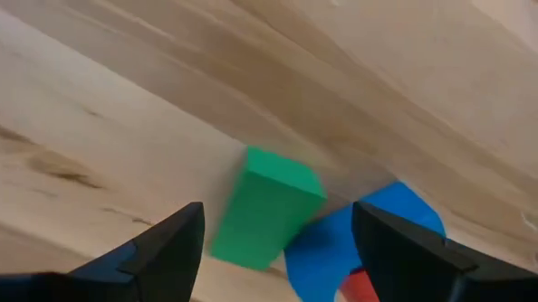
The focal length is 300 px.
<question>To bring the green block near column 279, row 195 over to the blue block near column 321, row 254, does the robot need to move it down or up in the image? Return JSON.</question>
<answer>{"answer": "down"}</answer>
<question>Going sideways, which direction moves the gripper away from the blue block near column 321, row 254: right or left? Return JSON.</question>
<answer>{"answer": "left"}</answer>
